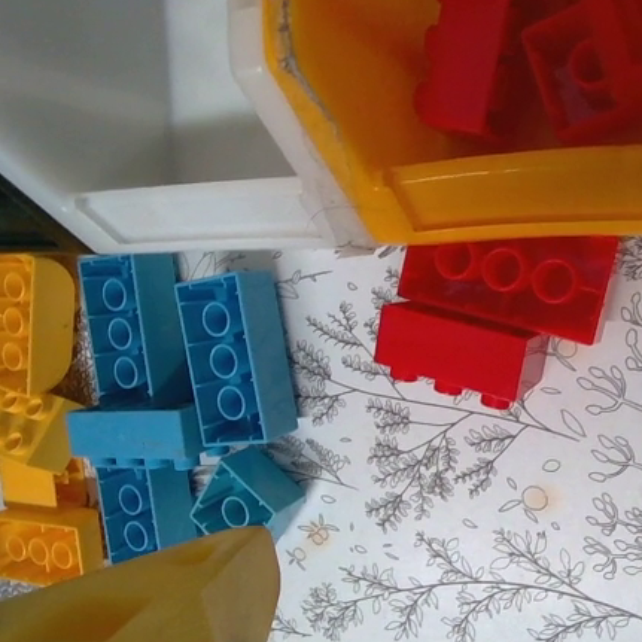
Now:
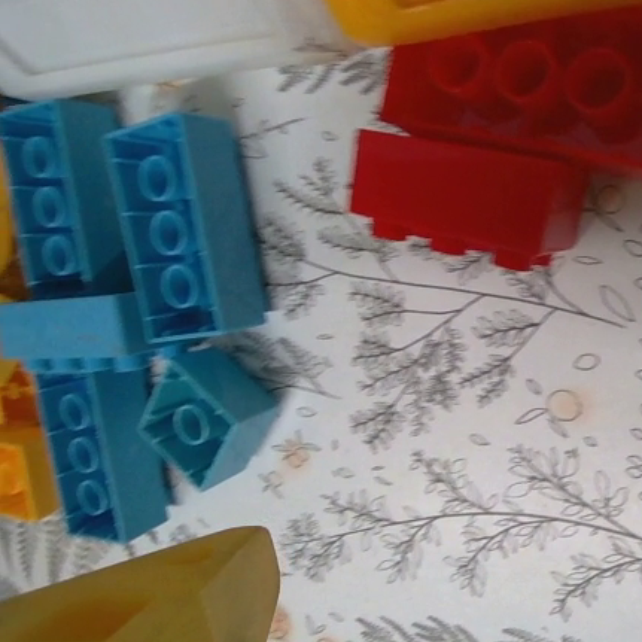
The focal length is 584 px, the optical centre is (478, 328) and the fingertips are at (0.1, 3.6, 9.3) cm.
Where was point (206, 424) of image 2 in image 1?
[247, 511]
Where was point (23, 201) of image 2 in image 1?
[98, 328]
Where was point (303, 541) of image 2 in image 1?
[322, 606]
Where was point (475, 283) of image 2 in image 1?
[466, 404]
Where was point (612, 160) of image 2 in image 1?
[565, 335]
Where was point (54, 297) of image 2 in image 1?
[124, 408]
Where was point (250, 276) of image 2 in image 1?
[286, 389]
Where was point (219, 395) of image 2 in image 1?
[256, 486]
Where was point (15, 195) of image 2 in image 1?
[92, 323]
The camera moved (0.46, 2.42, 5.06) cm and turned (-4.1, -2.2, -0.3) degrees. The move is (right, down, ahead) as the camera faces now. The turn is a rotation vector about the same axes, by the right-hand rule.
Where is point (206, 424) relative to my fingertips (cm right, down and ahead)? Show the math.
In image 1: (247, 511)
Lens distortion: small
Without the rotation = (247, 511) rotated by (4.1, 2.2, 0.3) degrees = (276, 463)
Parallax in x = 276 − 206 = 70 px
Pixels from centre = 276 − 478 = -202 px
Depth = (focal length × move right − pixels from centre × move ahead) / parallax = (584 × 0.46 − (-202) × 5.06) / 70 = (268.64 − (-1022.12)) / 70 = 1290.76 / 70 = 18.4 cm
Right of the camera = (x − centre x) × depth / focal length = (206 − 478) × 18.4 / 584 = -8.6 cm
Down from the camera = (y − centre y) × depth / focal length = (424 − 328) × 18.4 / 584 = 3.0 cm
From the fingertips = (right, down, depth) − fingertips = (-8.6, 3.0, 18.4) − (0.1, 3.6, 9.3) = (-8.7, -0.6, 9.1) cm
If I closed now, would that point be between the fingertips? no
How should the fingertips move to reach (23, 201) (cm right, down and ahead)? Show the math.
In image 1: (98, 328)
Lens distortion: small
Without the rotation = (98, 328) rotated by (4.1, 2.2, 0.3) degrees = (128, 285)
Parallax in x = 128 − 23 = 105 px
Pixels from centre = 128 − 478 = -350 px
Depth = (focal length × move right − pixels from centre × move ahead) / parallax = (584 × 0.46 − (-350) × 5.06) / 105 = (268.64 − (-1771)) / 105 = 2039.64 / 105 = 19.4 cm
Right of the camera ≈ -15.4 cm
Down from the camera ≈ -4.3 cm
From the fingertips = (right, down, depth) − fingertips = (-15.4, -4.3, 19.4) − (0.1, 3.6, 9.3) = (-15.5, -7.9, 10.1) cm
If I closed now, would that point be between the fingertips? no
